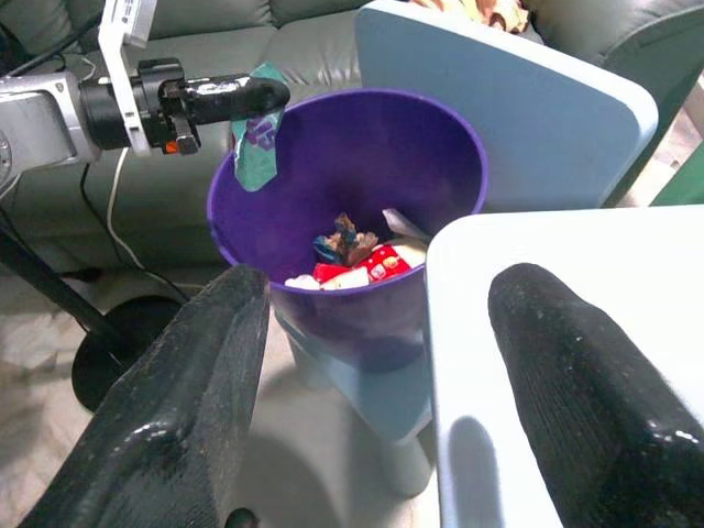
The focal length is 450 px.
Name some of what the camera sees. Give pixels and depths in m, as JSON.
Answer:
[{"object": "bin", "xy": [363, 210], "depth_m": 0.635}, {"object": "wrapper", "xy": [254, 146], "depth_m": 0.366}]

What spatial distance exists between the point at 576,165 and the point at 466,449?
377 mm

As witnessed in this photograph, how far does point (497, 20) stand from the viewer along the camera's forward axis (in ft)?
2.569

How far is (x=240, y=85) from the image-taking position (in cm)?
30.9

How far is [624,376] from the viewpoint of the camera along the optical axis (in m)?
0.061

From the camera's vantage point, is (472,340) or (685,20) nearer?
(472,340)

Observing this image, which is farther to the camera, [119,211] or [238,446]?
[119,211]

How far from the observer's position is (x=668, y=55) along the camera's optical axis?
0.645 m

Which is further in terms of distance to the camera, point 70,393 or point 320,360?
point 70,393

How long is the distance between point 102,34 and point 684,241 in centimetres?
32.6

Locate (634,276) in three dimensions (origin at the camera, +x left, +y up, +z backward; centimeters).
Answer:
(-12.0, -0.9, -18.8)

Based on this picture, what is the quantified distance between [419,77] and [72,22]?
1067mm

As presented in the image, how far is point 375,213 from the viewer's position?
2.084 ft

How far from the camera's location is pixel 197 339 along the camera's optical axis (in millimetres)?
67

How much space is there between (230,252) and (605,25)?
0.610m

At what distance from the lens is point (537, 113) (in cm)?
43.6

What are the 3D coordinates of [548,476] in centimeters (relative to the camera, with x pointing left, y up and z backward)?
(-3.3, -3.7, -7.4)

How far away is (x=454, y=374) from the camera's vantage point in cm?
15.4
